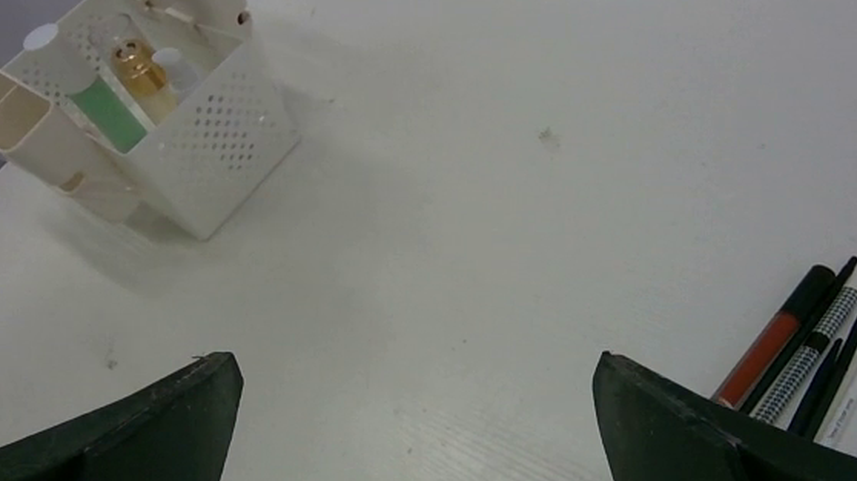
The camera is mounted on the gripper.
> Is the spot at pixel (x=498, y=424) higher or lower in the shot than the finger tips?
lower
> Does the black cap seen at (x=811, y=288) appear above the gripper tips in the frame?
yes
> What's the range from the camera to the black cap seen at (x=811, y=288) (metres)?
0.331 metres
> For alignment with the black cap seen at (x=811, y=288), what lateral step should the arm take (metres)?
right 0.219 metres
